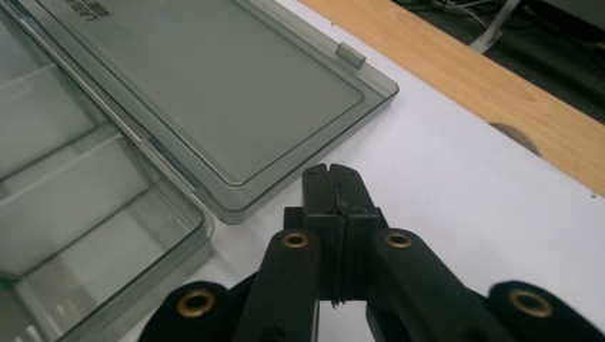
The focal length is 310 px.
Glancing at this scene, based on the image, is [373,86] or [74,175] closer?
[74,175]

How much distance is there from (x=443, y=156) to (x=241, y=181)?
0.12m

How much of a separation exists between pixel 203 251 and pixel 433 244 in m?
0.11

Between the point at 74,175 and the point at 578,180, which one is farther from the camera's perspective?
the point at 578,180

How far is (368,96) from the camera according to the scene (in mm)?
188

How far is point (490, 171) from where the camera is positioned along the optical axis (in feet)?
0.59

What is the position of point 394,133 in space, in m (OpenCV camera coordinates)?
(0.056, -0.023, 0.187)

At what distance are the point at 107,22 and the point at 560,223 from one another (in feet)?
0.94

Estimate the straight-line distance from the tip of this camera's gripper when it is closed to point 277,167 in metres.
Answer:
0.04

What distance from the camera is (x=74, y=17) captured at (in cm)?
18.3

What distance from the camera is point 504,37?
1.44 metres

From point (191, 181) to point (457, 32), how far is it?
5.399 ft

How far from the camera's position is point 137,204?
0.473 feet

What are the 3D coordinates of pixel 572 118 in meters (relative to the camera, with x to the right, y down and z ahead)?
(0.214, -0.041, 0.243)

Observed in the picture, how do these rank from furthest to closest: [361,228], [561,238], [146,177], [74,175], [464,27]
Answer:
[464,27] → [561,238] → [146,177] → [74,175] → [361,228]

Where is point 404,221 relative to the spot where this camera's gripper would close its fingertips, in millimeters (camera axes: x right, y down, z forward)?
(43, 19, 46)

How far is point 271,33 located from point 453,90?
0.15m

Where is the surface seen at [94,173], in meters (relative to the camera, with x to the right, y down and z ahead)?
(-0.079, 0.001, 0.117)

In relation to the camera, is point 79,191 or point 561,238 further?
point 561,238

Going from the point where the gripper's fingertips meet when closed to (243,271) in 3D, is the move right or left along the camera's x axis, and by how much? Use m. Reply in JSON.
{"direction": "left", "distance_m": 0.035}

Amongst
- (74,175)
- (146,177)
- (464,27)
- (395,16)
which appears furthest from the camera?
(464,27)

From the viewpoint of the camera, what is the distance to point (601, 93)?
1316mm

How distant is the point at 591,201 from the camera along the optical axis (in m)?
0.18

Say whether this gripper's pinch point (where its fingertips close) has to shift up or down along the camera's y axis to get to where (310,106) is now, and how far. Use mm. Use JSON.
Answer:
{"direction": "up", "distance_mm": 45}

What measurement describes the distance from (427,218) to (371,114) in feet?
0.22

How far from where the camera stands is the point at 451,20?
145.9cm

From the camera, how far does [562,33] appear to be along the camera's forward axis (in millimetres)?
1503
